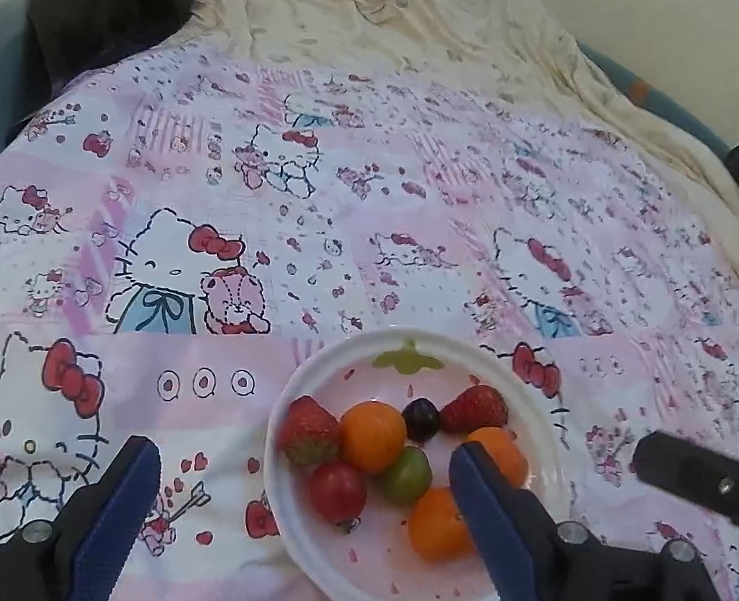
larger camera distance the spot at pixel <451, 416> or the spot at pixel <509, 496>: the spot at pixel <451, 416>
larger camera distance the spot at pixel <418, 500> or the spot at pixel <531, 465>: the spot at pixel <531, 465>
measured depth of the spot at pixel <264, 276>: 30.3 centimetres
